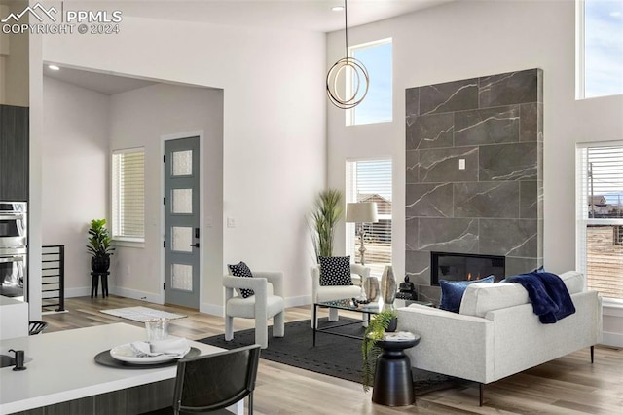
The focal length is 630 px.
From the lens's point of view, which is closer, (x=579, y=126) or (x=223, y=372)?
(x=223, y=372)

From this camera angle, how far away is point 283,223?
27.1 ft

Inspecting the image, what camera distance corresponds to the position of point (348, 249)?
28.2 feet

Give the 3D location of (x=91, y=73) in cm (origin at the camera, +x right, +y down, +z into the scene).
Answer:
(-296, -181, 855)

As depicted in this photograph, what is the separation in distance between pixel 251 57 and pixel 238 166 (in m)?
1.35

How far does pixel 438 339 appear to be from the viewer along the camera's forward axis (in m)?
4.44

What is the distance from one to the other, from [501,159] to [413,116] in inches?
50.5

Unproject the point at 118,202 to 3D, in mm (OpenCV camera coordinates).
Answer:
(-2951, -82, 9688)

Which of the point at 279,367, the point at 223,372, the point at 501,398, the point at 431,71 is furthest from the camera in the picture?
the point at 431,71

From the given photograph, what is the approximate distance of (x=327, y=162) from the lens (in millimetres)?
8766

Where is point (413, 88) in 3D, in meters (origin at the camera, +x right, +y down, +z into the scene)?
(1.22, -1.43, 7.58)

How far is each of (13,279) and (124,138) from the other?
13.6 feet

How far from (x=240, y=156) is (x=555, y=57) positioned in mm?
3691

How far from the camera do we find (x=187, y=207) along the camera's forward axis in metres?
8.35

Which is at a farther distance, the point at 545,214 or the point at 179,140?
the point at 179,140

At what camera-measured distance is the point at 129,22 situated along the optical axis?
6703 mm

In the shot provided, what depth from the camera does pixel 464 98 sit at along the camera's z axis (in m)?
7.07

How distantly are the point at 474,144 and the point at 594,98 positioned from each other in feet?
4.26

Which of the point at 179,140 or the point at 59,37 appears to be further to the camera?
the point at 179,140

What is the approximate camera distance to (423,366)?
179 inches

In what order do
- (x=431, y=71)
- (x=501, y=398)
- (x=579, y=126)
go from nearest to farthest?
(x=501, y=398)
(x=579, y=126)
(x=431, y=71)

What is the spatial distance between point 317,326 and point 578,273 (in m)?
2.79

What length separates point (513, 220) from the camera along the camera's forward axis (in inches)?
263
